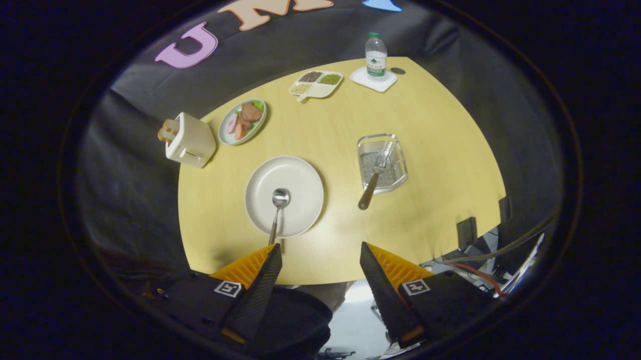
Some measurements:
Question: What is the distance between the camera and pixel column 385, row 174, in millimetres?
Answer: 348

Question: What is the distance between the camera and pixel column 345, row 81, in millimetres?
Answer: 456

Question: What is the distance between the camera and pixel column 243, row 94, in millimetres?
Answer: 547

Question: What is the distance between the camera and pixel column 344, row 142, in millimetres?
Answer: 396

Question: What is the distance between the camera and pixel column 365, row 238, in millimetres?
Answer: 329

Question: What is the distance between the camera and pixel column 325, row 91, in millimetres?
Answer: 437

